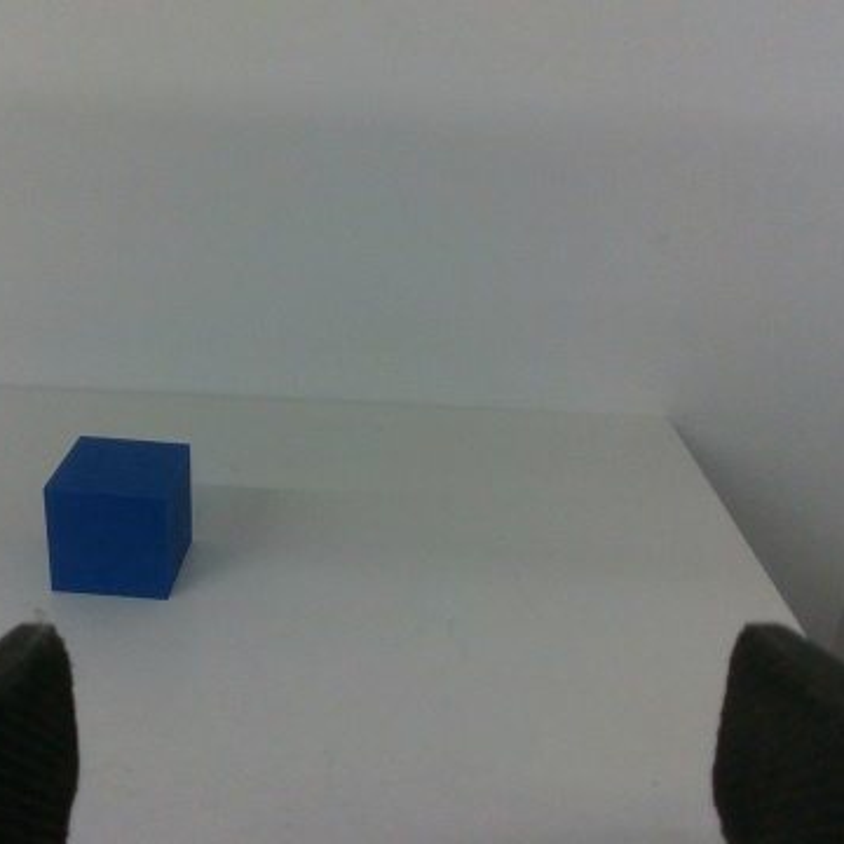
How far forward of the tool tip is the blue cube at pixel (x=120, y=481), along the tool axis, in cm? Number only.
31

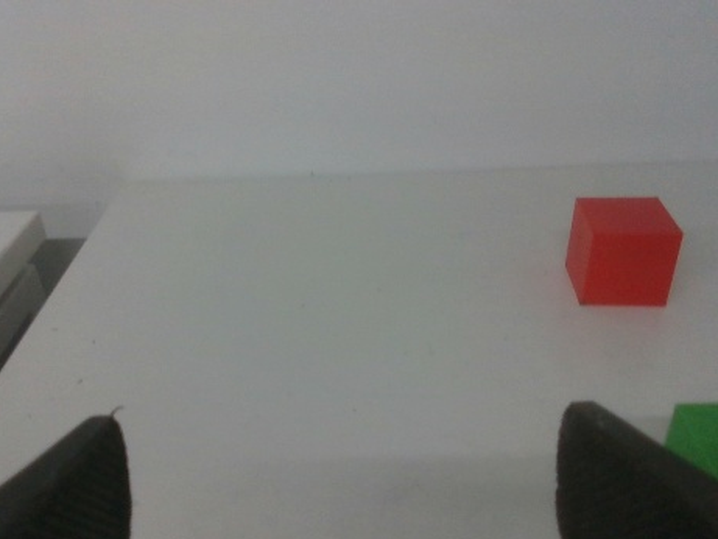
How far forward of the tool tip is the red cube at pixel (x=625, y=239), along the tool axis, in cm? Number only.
29

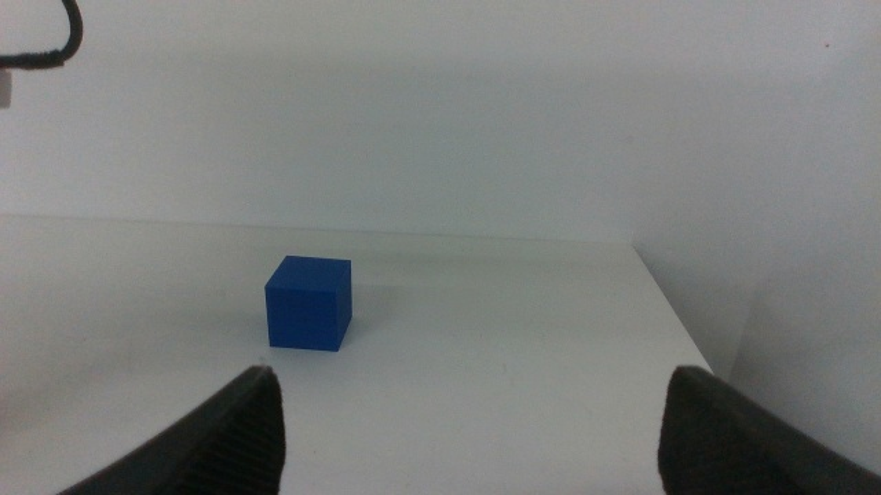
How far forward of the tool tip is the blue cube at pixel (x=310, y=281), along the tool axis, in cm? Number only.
31

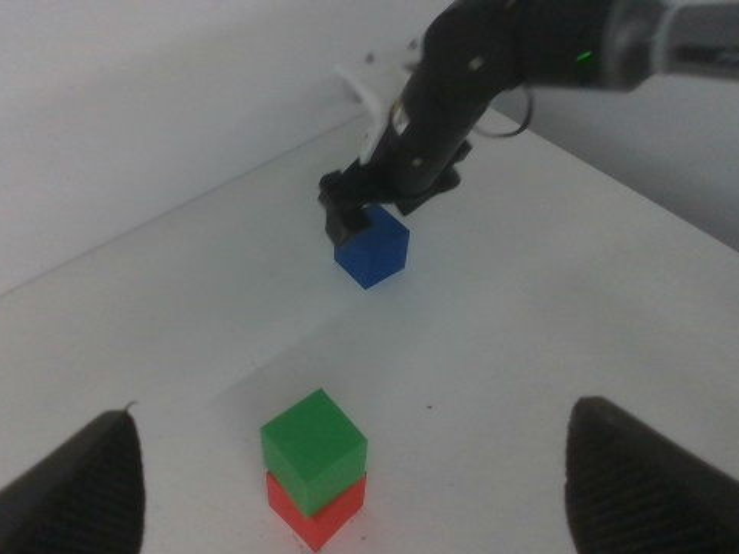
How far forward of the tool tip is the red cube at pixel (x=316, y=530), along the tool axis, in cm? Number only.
28

